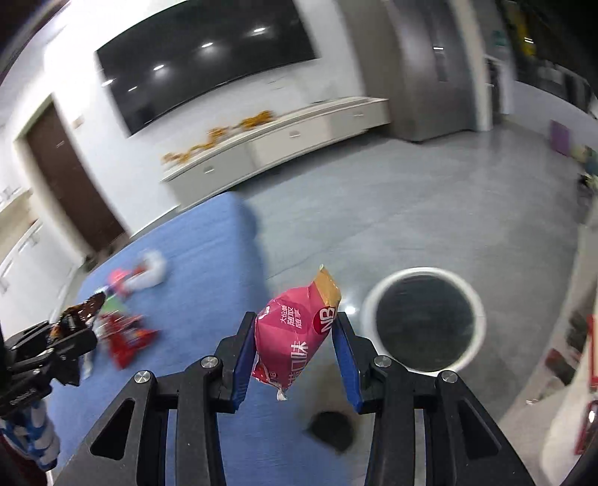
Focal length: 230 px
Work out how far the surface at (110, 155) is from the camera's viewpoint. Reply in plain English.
Somewhere near 1.20m.
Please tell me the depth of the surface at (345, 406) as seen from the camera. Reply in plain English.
It's about 0.45m away.
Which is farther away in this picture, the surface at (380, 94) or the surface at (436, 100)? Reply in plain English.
The surface at (380, 94) is more distant.
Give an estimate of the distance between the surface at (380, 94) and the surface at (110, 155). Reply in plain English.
roughly 2.25m
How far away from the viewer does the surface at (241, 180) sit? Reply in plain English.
1.52m, roughly.
